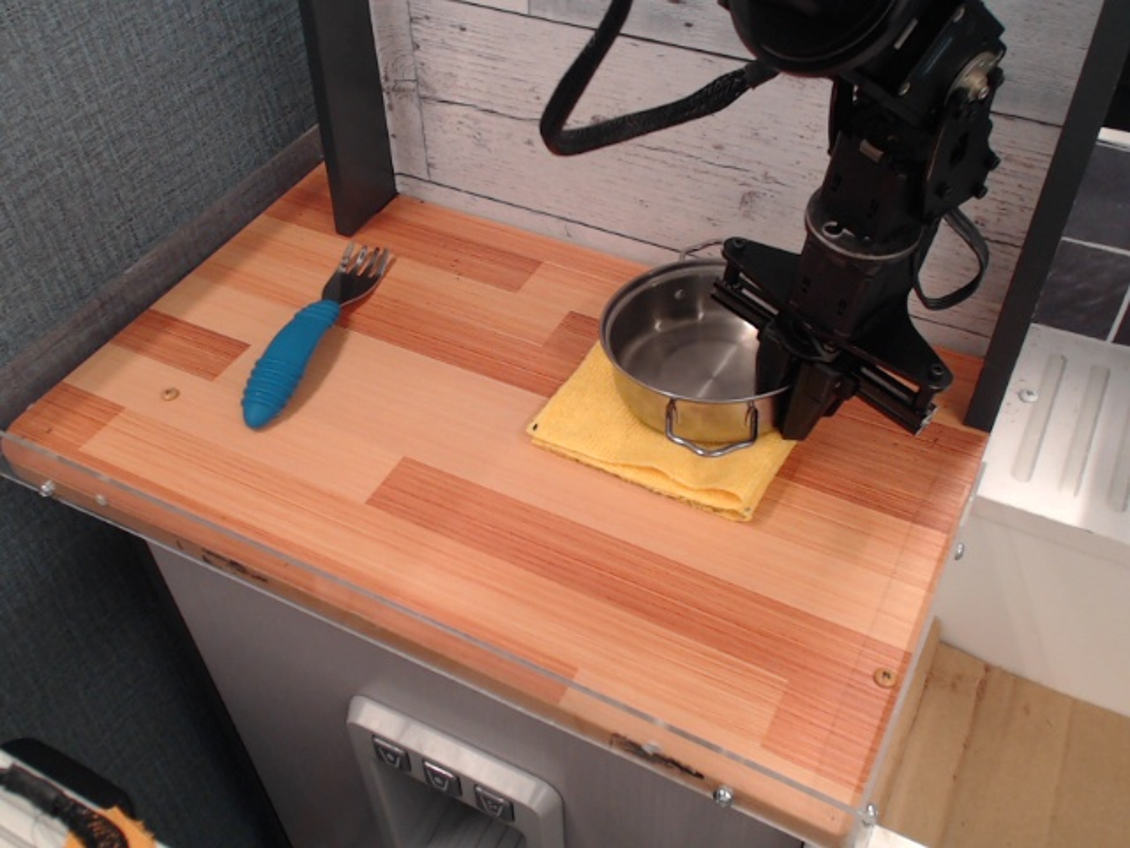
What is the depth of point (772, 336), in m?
0.421
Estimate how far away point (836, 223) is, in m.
0.370
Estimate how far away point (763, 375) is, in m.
0.437
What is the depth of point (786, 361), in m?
0.426
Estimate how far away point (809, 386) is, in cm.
42.0
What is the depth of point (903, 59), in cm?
29.2
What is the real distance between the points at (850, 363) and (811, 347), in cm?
1.8
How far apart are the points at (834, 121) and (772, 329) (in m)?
0.091
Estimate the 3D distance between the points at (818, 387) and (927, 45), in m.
0.156
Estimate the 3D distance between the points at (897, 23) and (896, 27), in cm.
0.1
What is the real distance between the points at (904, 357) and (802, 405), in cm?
4.9
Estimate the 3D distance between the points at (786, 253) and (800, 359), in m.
0.044
